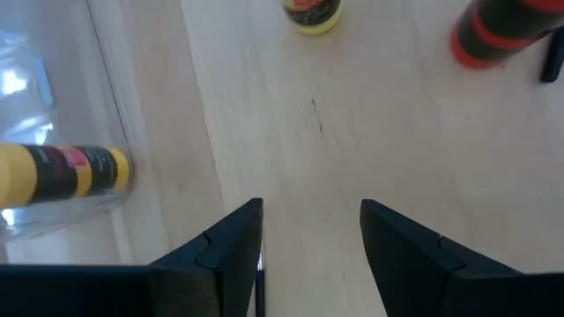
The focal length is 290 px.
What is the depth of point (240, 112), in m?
0.188
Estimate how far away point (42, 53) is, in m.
0.231
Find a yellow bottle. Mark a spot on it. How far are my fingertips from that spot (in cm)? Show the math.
Where the fingertips would meet: at (311, 211), depth ≈ 11.0 cm
Yellow bottle: at (66, 172), depth ≈ 16.0 cm
Forward = object depth - fingertip depth = 16.0 - 11.0 = 5.0 cm
Right of the fingertips ≈ -13.4 cm
Down from the fingertips ≈ -1.3 cm
Distance = √(forward² + right² + down²) = √(5.0² + (-13.4)² + (-1.3)²) = 14.4 cm
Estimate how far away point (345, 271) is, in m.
0.172
